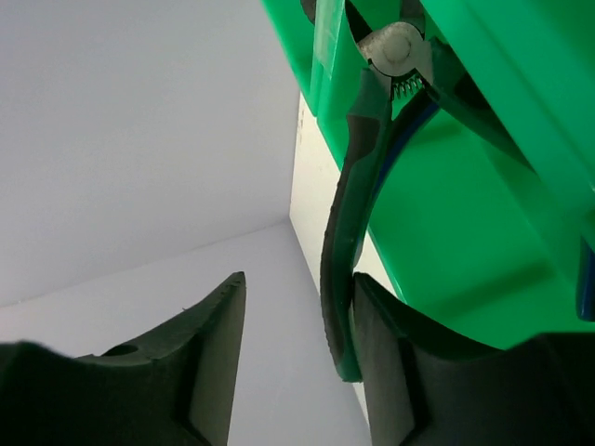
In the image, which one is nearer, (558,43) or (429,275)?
(558,43)

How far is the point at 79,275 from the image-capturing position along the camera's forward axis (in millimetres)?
869

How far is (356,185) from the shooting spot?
13.2 cm

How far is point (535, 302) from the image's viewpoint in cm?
16.7

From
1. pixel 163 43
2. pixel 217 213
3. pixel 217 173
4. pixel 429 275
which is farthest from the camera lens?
pixel 217 213

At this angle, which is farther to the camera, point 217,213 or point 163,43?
point 217,213

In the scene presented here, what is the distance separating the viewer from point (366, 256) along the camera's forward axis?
454 mm

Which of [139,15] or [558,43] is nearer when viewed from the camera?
[558,43]

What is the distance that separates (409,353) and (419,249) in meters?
0.113

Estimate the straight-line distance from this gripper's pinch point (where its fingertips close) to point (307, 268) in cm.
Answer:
80.4

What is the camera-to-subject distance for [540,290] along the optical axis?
0.169 metres

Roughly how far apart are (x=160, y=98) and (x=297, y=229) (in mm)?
509

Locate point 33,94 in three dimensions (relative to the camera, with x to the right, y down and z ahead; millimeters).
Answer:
(-290, -142, 391)

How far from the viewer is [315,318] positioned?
90.5 centimetres

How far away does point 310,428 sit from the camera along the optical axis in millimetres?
823

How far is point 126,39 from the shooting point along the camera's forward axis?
365mm

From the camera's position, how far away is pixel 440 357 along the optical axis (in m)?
0.062

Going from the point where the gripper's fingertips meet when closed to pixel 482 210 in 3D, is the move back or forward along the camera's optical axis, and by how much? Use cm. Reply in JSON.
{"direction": "forward", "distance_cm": 3.5}

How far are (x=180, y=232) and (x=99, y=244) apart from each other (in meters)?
0.166

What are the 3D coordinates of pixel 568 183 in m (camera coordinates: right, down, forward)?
(0.054, -0.008, 0.073)

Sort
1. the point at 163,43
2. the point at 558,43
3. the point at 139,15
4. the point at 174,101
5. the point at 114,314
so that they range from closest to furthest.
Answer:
the point at 558,43 < the point at 139,15 < the point at 163,43 < the point at 174,101 < the point at 114,314

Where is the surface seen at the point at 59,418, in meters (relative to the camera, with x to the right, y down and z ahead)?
(-0.027, 0.022, 0.041)

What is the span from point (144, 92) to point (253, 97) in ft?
0.453

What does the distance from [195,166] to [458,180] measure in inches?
19.68

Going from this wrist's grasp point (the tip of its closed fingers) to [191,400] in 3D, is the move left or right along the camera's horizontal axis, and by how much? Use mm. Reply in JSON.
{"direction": "left", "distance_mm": 21}

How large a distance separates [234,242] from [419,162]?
31.98 inches

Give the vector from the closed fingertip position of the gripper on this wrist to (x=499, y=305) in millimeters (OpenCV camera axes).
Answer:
(93, 13, 18)
